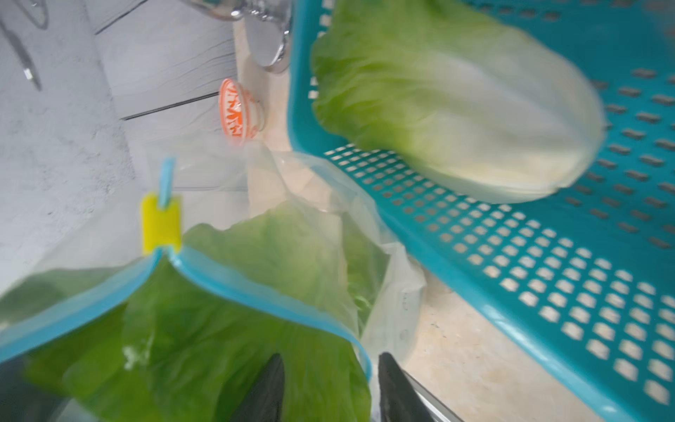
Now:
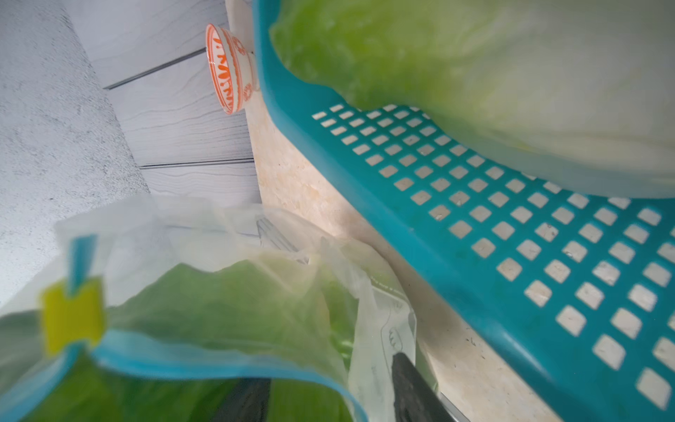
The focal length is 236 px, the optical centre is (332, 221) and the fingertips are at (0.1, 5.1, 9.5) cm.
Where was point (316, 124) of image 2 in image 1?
[327, 158]
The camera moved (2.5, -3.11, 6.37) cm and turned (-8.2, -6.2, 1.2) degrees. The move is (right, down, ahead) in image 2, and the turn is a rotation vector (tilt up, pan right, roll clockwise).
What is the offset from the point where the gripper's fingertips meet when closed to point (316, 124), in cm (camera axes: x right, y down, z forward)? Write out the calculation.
Match in image 1: (327, 158)
Lens distortion: small
Corrected for the turn = (327, 158) rotated by (8.2, 6.2, -1.2) degrees = (351, 120)
Parallax in x = 351 − 316 = 35 px
Pixels from centre = 351 − 332 = 19 px
Depth = (focal length × move right − pixels from centre × move ahead) ÷ parallax = (236 × 2.5 − 19 × 6.37) ÷ 35 = (590 − 121.03) ÷ 35 = 468.97 ÷ 35 = 13.4 cm
Right of the camera ≈ -0.9 cm
Down from the camera ≈ -5.1 cm
From the fingertips = (right, down, depth) − fingertips = (-0.9, -5.1, 13.4) − (0.1, 5.1, 9.5) = (-1.0, -10.2, 3.9) cm
Between the fingers? no
